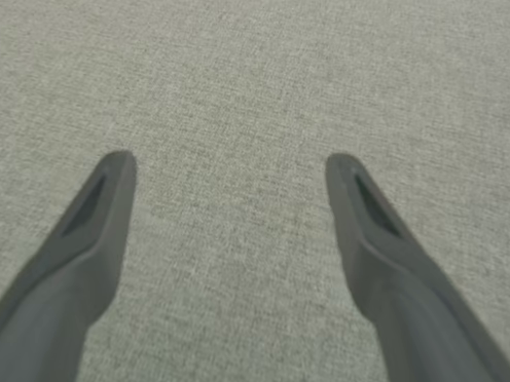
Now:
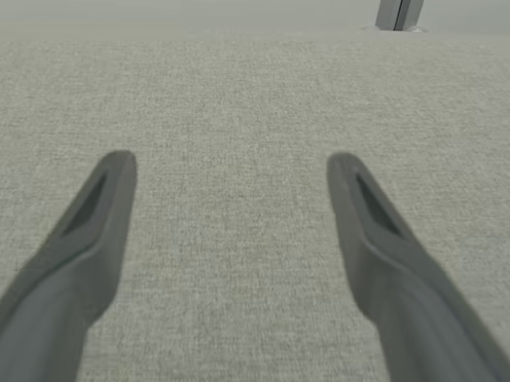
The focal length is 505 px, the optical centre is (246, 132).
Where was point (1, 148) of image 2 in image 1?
out of view
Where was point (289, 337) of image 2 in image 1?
out of view
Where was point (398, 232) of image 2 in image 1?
on the gripper
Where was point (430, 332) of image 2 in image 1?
on the gripper
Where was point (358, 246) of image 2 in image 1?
on the gripper
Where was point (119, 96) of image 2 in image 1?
out of view
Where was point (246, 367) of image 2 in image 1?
out of view
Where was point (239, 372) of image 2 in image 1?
out of view
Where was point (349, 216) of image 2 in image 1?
on the gripper
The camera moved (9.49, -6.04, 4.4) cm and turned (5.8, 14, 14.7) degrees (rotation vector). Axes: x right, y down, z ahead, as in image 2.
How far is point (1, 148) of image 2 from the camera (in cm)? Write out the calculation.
In image 1: out of view, so can't triangulate
Depth by eye ≈ 25.2 cm
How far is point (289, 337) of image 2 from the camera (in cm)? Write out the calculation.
In image 1: out of view, so can't triangulate
Depth by eye ≈ 17.6 cm
